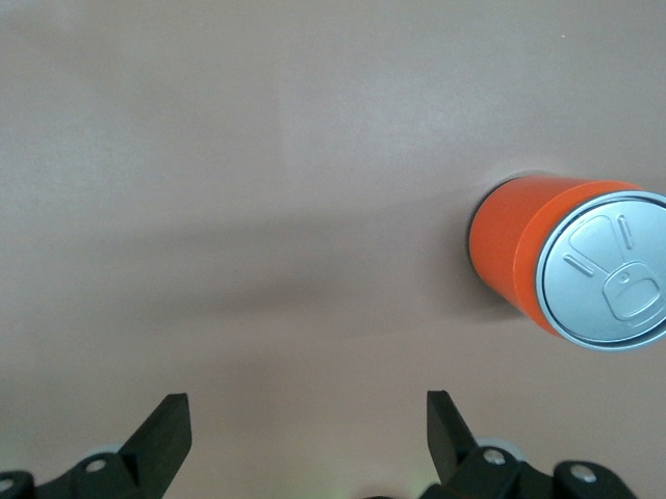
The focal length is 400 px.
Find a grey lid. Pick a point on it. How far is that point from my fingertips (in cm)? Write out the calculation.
Where the fingertips would meet: at (309, 397), depth: about 16.4 cm
Grey lid: at (602, 260), depth: about 39.6 cm
Forward = object depth - fingertip depth = 39.6 - 16.4 = 23.2 cm
Right of the fingertips: about 27.5 cm
Down from the fingertips: about -5.1 cm
Distance = sqrt(forward^2 + right^2 + down^2) = sqrt(23.2^2 + 27.5^2 + (-5.1)^2) = 36.3 cm
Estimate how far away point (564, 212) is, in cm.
39.9
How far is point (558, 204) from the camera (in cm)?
41.3
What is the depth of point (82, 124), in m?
0.58
